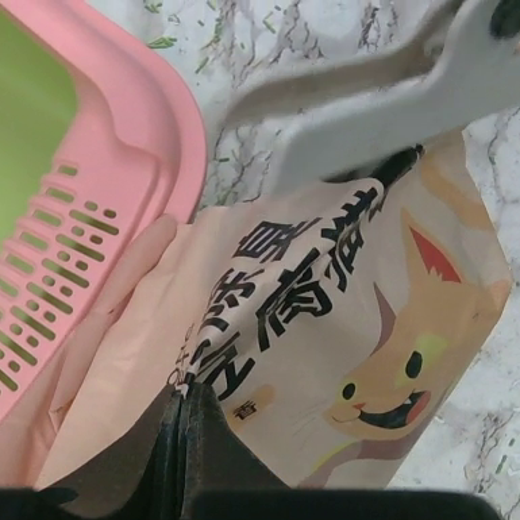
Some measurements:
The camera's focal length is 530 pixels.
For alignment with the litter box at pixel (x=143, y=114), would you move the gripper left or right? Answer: left
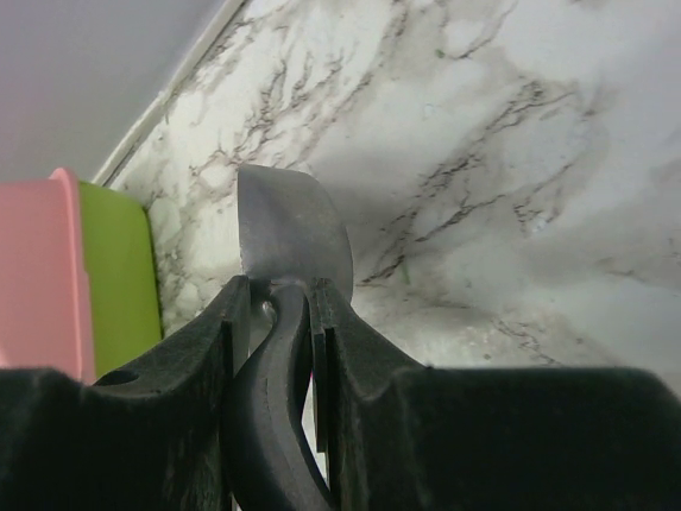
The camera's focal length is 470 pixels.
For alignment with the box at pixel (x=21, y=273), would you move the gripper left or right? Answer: left
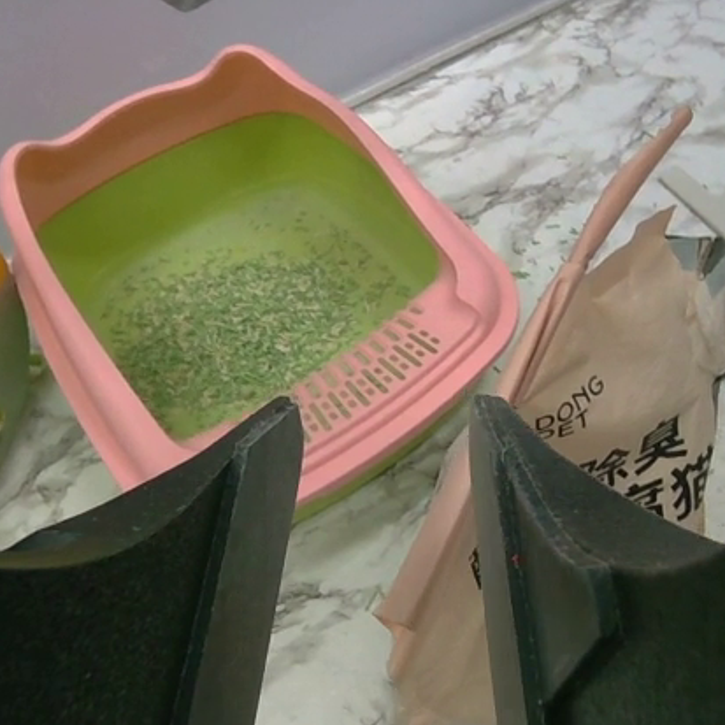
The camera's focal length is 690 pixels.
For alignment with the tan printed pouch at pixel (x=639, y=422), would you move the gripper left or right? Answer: right
